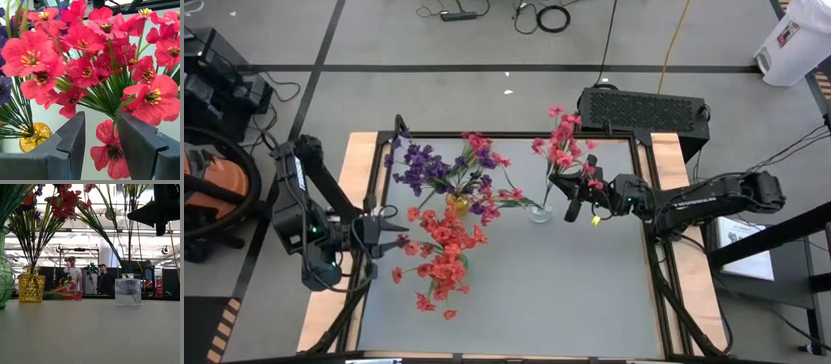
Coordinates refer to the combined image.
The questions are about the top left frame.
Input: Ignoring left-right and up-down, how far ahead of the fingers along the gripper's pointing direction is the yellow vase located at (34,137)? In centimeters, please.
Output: 19.0 centimeters.
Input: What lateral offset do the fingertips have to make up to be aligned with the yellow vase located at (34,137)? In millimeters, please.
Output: 116 millimeters left.
